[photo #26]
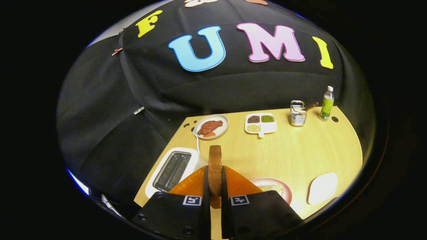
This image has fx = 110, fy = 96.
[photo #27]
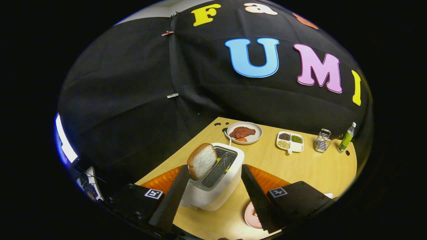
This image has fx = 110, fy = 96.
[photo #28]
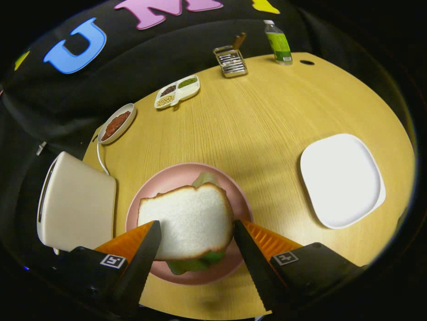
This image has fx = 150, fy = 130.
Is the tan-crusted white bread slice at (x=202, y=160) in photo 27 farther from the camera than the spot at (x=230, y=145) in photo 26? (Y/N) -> N
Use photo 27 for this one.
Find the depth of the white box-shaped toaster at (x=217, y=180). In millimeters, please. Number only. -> 209
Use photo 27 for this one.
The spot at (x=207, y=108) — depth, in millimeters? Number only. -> 896
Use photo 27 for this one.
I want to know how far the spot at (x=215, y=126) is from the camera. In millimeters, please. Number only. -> 773
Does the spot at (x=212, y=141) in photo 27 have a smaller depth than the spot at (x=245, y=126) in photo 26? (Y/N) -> N
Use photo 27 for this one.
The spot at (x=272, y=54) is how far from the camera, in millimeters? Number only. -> 441
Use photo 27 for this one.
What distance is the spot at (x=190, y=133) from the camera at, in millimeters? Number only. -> 1033
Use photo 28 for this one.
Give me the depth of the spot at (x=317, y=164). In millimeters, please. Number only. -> 182
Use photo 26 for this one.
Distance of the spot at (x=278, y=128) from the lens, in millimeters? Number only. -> 476
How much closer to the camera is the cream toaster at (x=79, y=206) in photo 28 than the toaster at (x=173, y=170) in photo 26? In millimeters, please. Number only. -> 85
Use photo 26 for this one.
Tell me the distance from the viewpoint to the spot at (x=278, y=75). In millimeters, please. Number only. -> 499
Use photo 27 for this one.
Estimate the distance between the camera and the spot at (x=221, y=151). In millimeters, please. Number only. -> 292
